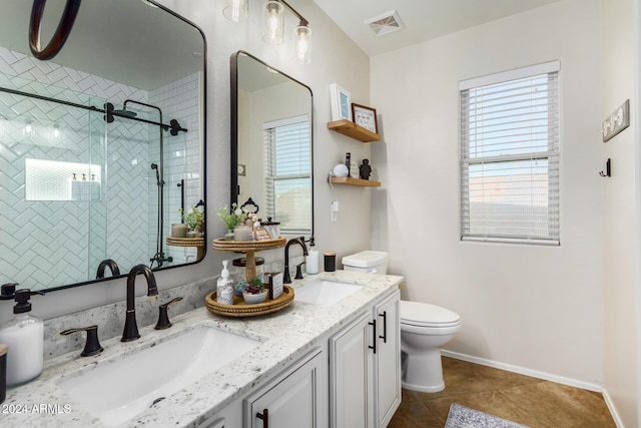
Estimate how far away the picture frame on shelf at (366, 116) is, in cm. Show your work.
Opposite edges: (351, 103), (377, 134)
Real size: about 35.5 cm
Size in pixels = sqrt((377 - 351)^2 + (134 - 103)^2) = 40 px
Focal length: about 310 px
Distance = focal length * real size / size in pixels = 310 * 35.5 / 40 = 275.1 cm
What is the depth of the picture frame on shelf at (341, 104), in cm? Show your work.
Opposite edges: (334, 83), (337, 120)
Real size: about 28.5 cm
Size in pixels = sqrt((337 - 334)^2 + (120 - 83)^2) = 37 px
Distance = focal length * real size / size in pixels = 310 * 28.5 / 37 = 238.8 cm
